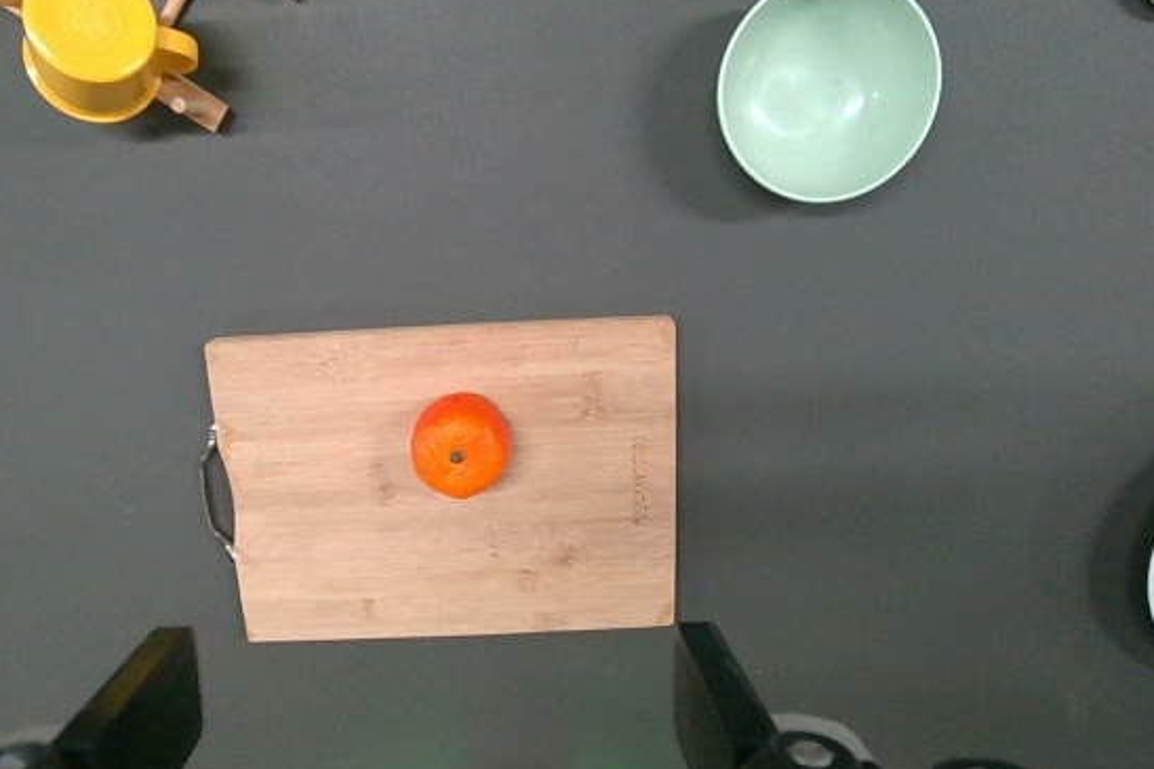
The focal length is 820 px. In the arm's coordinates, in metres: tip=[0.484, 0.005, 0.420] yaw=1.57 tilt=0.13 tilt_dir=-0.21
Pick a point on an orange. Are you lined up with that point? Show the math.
Orange: pixel (464, 439)
Spot straight below the gripper: (491, 332)
Offset right in the picture: about -0.017 m
Offset up in the picture: about -0.061 m
Picture right, in the arm's axes = (cos(yaw), sin(yaw)) = (cos(1.57), sin(1.57)) = (0.001, 1.000)
Picture up, in the arm's axes = (-sin(yaw), cos(yaw)) = (-1.000, 0.001)
Move = offset right * picture right + offset up * picture up = -0.017 * (0.001, 1.000) + (-0.061) * (-1.000, 0.001) = (0.061, -0.017) m
Target = tip + move = (0.484, 0.005) + (0.061, -0.017) = (0.545, -0.012) m
Distance to move = sqrt(0.061^2 + (-0.017)^2) = 0.063 m
Lined up (within 0.02 m)? 0.063 >= 0.02, so no
